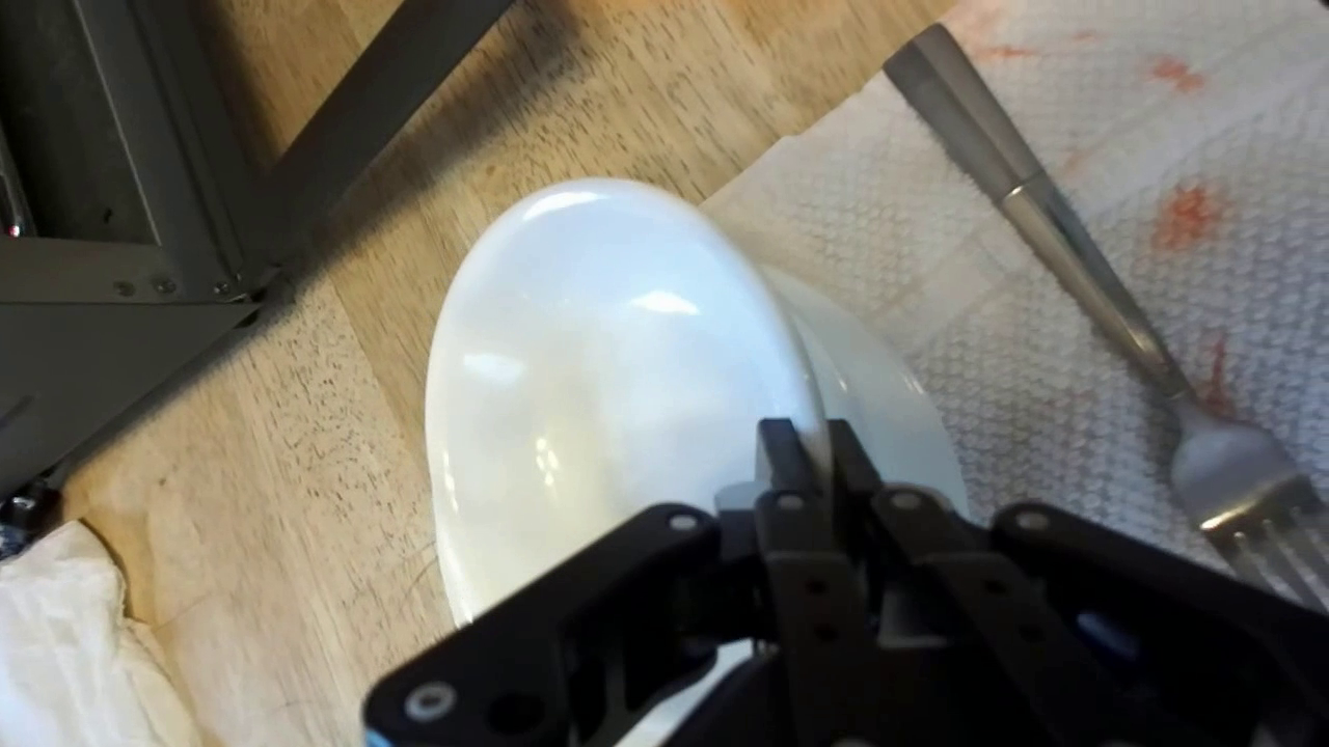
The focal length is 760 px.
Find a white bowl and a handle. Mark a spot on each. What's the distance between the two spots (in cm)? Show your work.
White bowl: pixel (620, 351), depth ≈ 21.0 cm
Handle: pixel (929, 68), depth ≈ 22.0 cm
Difference in the image plane ≈ 12.1 cm
Depth difference = 22.0 - 21.0 = 1.0 cm
Straight-line distance = √(difference in the image plane² + depth difference²) = √(12.1² + 1.0²) = 12.1 cm
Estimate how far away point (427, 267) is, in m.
0.300
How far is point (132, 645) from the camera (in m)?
0.367
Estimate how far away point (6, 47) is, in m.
0.362
